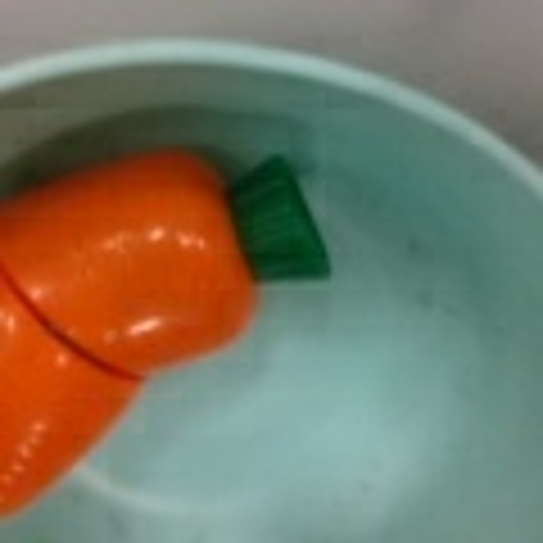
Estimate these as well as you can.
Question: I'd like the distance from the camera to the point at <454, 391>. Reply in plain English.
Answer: 5.5 in or so.

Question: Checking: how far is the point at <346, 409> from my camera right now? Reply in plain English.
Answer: Its depth is about 6.1 in.

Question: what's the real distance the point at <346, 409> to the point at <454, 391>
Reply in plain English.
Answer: ~1.0 in

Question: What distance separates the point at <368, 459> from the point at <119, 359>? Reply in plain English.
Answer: My estimate is 2.4 in.

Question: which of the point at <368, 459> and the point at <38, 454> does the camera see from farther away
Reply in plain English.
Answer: The point at <368, 459> is deeper.

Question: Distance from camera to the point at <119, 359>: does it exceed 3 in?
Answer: yes

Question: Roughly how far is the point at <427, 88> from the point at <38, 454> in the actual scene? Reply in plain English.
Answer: Roughly 4.1 in.

